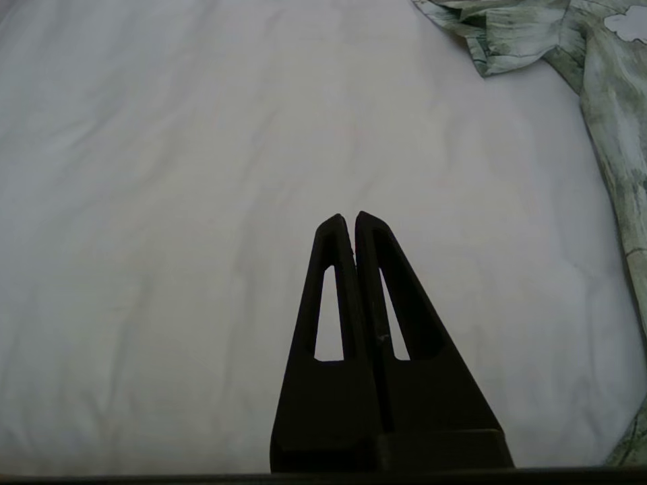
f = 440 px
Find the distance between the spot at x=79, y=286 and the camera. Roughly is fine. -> 28cm.
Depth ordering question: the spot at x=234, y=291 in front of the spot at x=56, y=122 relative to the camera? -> Yes.
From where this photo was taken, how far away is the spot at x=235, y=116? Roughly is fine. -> 34cm.
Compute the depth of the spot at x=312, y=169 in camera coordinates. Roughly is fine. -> 31cm.
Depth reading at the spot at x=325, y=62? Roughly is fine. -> 36cm.
